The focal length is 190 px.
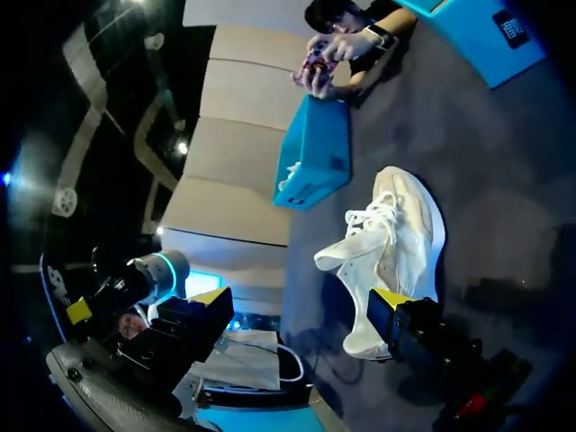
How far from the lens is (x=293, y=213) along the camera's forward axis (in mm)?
981

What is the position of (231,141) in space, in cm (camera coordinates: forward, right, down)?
(209.1, -84.9, -98.4)

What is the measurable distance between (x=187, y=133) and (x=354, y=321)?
5957 millimetres

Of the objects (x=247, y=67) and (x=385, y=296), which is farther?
(x=247, y=67)

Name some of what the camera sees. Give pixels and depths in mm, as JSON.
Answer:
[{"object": "shoe", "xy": [391, 247], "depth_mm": 193}]

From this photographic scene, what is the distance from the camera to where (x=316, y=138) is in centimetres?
47.1

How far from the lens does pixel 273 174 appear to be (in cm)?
221.9

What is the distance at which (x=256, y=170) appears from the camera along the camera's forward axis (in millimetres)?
2170

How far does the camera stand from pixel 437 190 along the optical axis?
22.4 centimetres

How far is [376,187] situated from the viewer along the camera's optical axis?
0.279 m

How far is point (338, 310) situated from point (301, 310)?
11.08 inches

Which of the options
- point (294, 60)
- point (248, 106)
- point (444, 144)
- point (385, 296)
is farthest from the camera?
point (248, 106)

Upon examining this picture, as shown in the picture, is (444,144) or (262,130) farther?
(262,130)

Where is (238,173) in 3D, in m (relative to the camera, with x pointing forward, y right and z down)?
(2.119, -0.730, -0.571)

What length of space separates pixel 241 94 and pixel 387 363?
2.493 meters

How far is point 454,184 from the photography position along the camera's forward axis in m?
0.194

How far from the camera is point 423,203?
0.216m

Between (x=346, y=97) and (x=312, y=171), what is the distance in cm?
33.4
